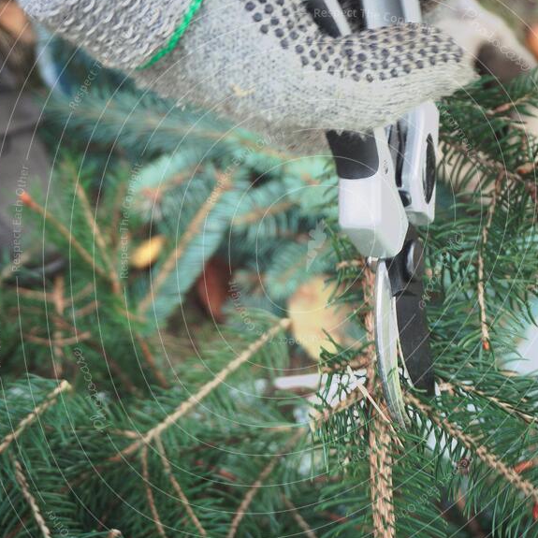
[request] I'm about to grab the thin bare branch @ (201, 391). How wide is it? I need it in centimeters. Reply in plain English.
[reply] roughly 0.4 centimetres
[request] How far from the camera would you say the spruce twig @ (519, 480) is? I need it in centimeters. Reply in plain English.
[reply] That's 42.6 centimetres.
